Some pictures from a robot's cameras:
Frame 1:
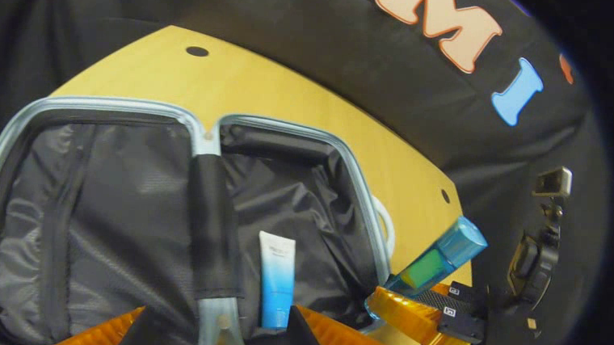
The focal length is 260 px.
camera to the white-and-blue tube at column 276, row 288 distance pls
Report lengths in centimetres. That's 24.2cm.
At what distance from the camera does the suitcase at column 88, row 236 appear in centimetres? Estimated at 14.5cm.
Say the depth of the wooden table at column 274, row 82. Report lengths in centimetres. 57.0cm, roughly.
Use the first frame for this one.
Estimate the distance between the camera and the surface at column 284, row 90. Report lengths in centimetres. I'd say 57.2cm.
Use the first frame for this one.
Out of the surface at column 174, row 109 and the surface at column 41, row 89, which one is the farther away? My answer is the surface at column 41, row 89.
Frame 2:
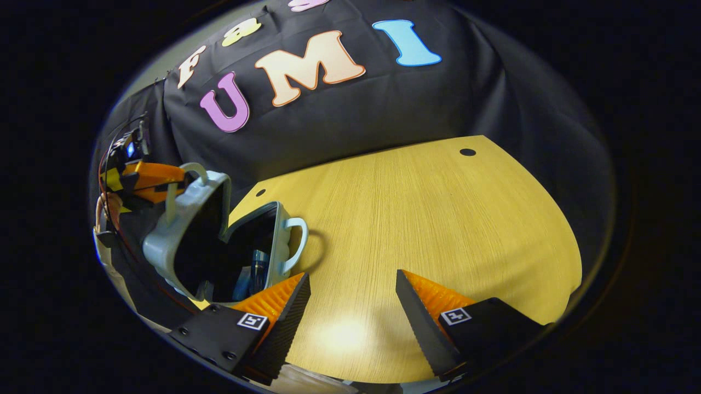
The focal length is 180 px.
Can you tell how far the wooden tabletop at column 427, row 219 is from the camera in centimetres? It's roughly 33.4cm from the lens.
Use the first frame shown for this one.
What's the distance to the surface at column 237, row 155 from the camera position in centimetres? 34.3cm, roughly.
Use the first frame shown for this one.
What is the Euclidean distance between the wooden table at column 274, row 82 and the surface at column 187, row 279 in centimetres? About 52.0cm.
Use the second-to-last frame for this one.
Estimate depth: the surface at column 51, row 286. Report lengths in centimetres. The surface at column 51, row 286 sits about 10.2cm away.
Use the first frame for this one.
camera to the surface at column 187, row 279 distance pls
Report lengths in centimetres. Its depth is about 17.4cm.
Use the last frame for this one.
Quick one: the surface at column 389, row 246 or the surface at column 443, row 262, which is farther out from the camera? The surface at column 389, row 246 is deeper.
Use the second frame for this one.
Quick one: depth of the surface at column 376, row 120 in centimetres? About 57.3cm from the camera.
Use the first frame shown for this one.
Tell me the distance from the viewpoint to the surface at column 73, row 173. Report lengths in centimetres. Close to 17.2cm.
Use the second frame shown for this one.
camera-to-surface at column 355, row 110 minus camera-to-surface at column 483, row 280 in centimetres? Close to 36.9cm.
